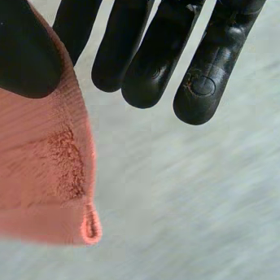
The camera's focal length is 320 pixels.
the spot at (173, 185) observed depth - 0.642 m
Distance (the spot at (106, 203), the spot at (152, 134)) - 0.155 m
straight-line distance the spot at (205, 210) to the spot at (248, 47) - 0.341 m
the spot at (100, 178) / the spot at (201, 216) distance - 0.217 m
